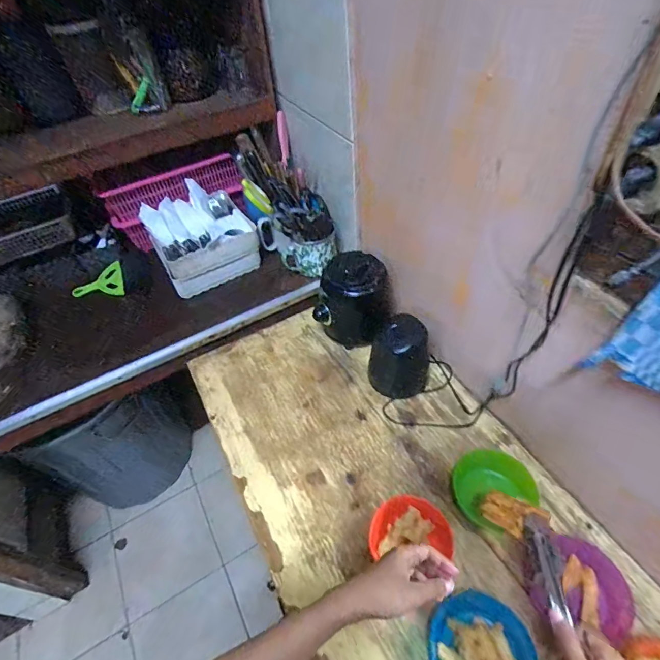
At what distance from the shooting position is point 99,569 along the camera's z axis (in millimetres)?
1269

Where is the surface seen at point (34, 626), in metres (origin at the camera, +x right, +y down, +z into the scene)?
(-0.874, 0.877, 1.176)

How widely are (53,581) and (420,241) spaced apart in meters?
1.393

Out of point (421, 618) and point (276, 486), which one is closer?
point (421, 618)

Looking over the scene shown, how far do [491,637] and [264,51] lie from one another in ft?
3.593

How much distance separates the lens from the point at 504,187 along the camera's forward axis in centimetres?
47.4

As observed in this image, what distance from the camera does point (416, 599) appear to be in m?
0.408

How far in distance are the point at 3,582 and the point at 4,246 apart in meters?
0.883

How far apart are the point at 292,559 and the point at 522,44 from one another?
0.683 m

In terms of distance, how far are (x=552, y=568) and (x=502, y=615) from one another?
11.9cm

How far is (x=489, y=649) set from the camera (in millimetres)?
485

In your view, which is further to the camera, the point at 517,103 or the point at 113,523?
the point at 113,523

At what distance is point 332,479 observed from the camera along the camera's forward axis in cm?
65.6

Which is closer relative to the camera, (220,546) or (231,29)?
(231,29)

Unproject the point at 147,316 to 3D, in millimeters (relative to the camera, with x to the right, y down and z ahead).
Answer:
(-485, -36, 1051)

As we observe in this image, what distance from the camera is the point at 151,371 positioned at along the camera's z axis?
82.9cm

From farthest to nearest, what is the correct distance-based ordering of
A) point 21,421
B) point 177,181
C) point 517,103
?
point 177,181, point 21,421, point 517,103

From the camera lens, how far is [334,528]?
60.2 cm

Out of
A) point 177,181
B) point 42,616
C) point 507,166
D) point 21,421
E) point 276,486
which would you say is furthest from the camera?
point 42,616

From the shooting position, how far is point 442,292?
69.2cm

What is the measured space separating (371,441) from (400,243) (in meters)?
0.366

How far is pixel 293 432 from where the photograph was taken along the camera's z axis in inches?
28.17

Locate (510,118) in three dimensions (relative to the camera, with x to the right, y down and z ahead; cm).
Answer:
(19.7, -23.0, 43.3)
